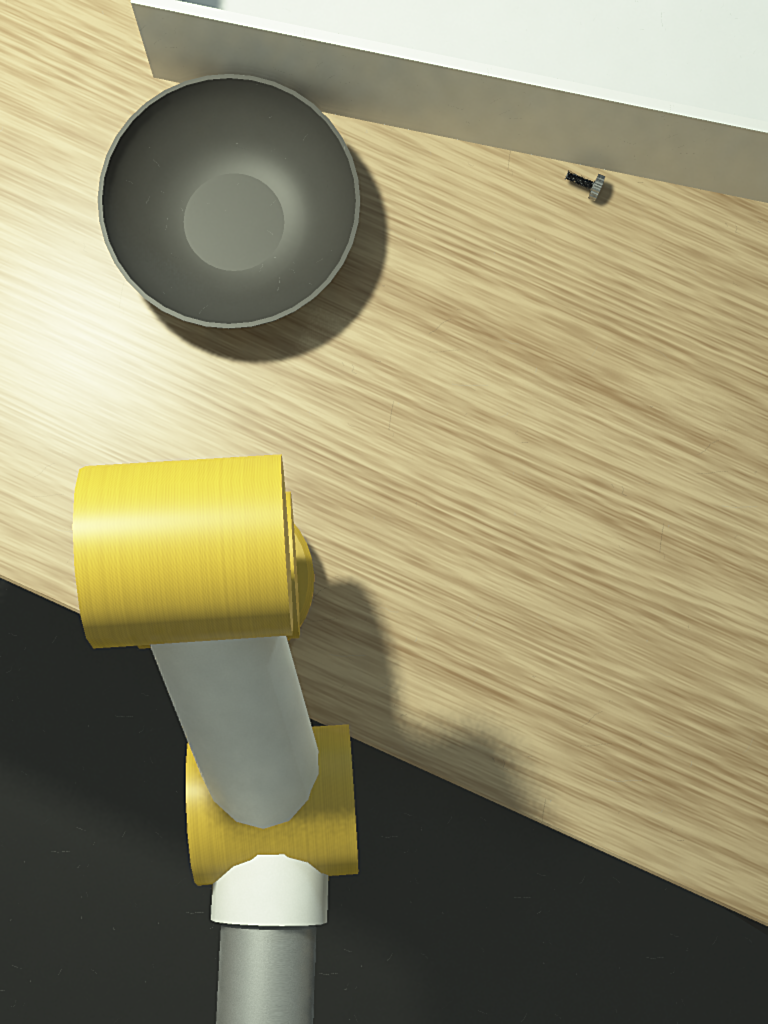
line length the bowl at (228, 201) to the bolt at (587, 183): 26.1 cm
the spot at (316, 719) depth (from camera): 100.3 cm
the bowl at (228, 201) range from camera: 103.5 cm
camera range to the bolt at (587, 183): 103.8 cm
